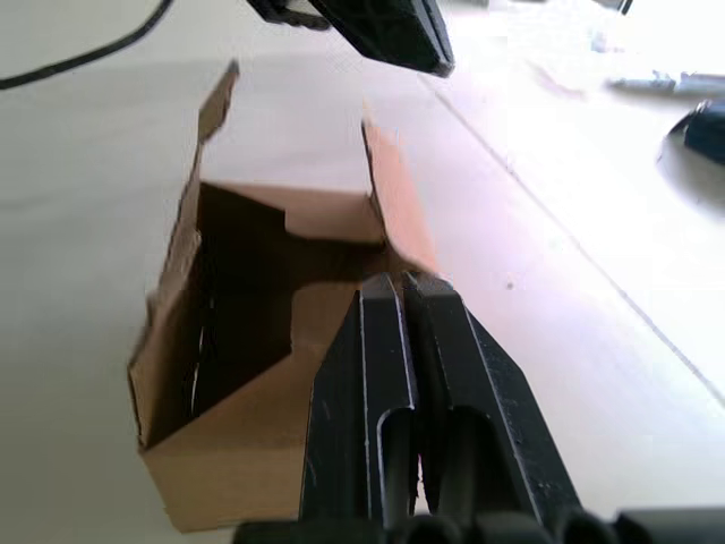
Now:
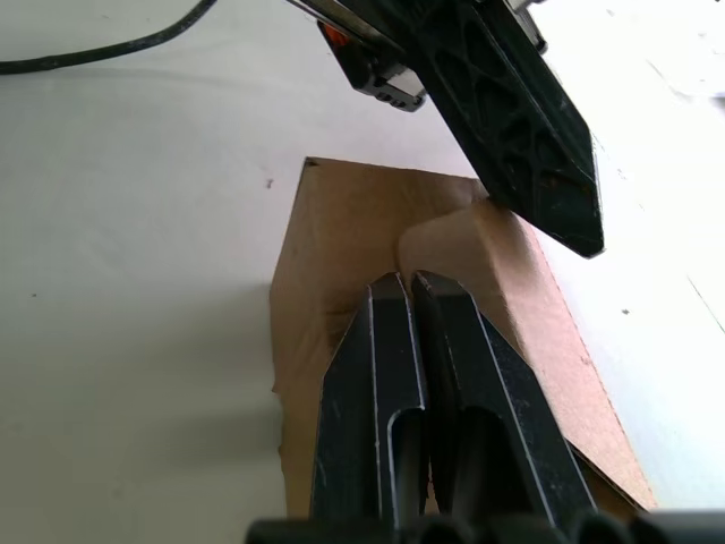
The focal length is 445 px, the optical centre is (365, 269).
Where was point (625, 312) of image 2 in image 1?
[511, 286]
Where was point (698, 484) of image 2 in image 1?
[583, 423]
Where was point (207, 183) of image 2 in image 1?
[127, 259]
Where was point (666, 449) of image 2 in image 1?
[551, 398]
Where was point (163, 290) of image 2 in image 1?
[88, 345]
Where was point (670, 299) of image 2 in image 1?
[560, 270]
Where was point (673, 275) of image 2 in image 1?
[564, 249]
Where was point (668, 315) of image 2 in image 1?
[558, 284]
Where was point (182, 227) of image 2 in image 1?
[106, 295]
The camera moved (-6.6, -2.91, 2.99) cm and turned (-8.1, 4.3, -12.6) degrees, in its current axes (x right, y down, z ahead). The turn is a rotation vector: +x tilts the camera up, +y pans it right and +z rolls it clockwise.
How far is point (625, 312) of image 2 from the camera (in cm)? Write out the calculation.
Same point in image 1: (511, 286)
Lens distortion: small
Corrected for the turn = (511, 286) rotated by (8.1, -4.3, 12.6) degrees = (475, 251)
Disparity in x = 475 - 625 = -150 px
Pixels from centre = 475 - 365 = 110 px
Depth = (focal length * move right - pixels from centre * move ahead) / disparity = (445 * (-6.6) - 110 * 2.99) / (-150) = (-2937 - 328.9) / (-150) = -3265.9 / (-150) = 21.8 cm
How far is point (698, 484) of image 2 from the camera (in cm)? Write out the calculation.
Same point in image 1: (583, 423)
Lens distortion: small
Corrected for the turn = (583, 423) rotated by (8.1, -4.3, 12.6) degrees = (506, 389)
Disparity in x = 506 - 698 = -192 px
Pixels from centre = 506 - 365 = 141 px
Depth = (focal length * move right - pixels from centre * move ahead) / disparity = (445 * (-6.6) - 141 * 2.99) / (-192) = (-2937 - 421.59) / (-192) = -3358.59 / (-192) = 17.5 cm
